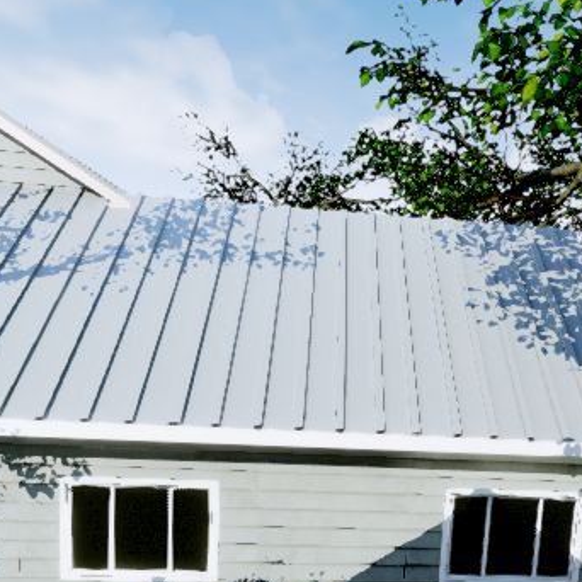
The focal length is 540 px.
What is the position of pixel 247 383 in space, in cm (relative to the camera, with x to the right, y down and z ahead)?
(-54, 121, 708)

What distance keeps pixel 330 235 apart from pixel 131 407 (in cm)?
449

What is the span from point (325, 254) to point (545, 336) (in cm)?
372

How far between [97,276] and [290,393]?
359 cm

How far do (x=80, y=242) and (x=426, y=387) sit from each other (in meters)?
5.77

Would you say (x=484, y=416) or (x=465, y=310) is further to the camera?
(x=465, y=310)

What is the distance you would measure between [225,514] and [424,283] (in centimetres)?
460

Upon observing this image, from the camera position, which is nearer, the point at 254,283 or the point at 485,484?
the point at 485,484

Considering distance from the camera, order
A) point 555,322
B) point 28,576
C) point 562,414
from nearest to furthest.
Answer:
point 562,414
point 28,576
point 555,322

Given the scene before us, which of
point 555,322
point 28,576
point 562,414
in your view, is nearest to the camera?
point 562,414

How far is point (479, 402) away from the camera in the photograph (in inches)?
267

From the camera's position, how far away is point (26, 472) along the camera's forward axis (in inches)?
282

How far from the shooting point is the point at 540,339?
767cm

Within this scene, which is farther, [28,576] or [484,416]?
[28,576]

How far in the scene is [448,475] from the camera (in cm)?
681

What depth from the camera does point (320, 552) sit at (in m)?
6.86

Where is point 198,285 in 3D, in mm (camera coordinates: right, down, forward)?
(-1331, -39, 8557)

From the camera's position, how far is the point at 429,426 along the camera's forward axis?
650 cm

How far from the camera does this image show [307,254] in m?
9.16

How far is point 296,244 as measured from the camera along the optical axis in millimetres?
9371

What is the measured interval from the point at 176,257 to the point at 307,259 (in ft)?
6.64

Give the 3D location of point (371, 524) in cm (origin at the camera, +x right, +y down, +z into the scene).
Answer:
(107, 312, 683)

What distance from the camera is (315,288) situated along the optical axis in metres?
8.52
